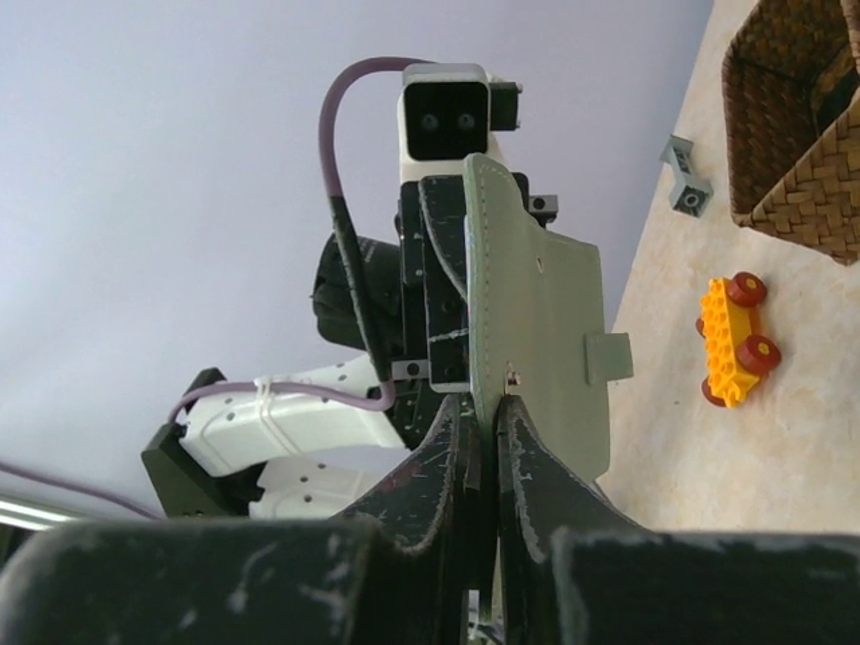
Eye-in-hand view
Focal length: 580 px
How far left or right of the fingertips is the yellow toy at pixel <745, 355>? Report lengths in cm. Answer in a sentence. The lateral move that lines the hand up with the yellow toy at pixel <745, 355> is 17.2cm to the right.
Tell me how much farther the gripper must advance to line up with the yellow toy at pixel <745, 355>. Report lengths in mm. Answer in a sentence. Along the tool axis, the yellow toy at pixel <745, 355> sits beyond the tool tip by 165mm.
